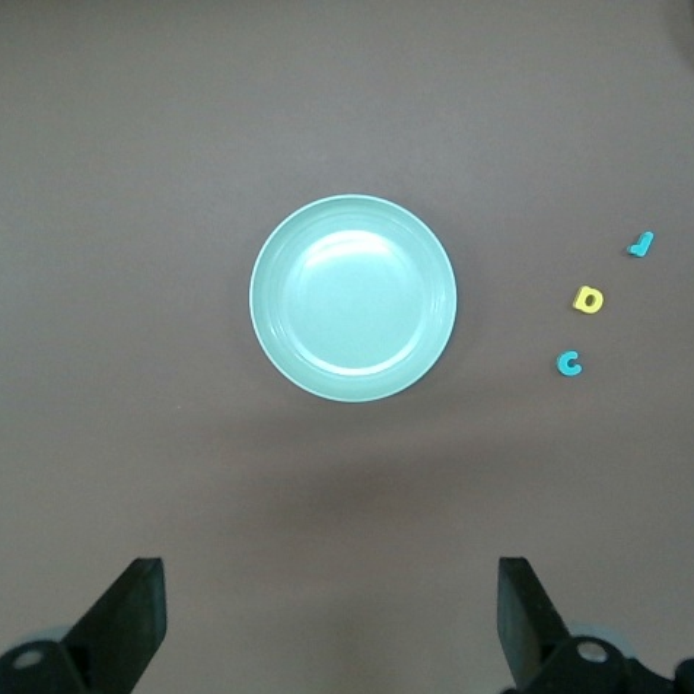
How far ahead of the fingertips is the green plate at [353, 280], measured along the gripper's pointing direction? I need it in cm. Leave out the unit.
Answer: 40.2
